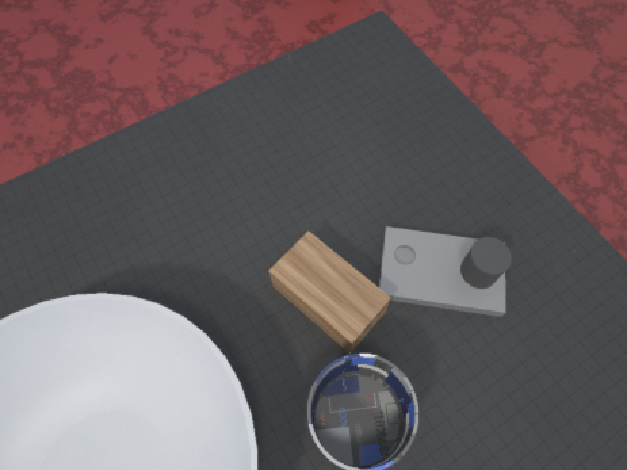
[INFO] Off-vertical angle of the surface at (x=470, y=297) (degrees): 90
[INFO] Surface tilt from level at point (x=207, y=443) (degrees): 36
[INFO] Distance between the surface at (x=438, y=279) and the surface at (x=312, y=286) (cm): 8
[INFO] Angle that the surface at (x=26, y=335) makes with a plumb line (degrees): 25
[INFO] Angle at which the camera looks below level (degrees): 65
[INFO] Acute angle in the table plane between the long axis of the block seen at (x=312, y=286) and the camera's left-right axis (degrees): 42
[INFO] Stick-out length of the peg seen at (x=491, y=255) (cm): 3
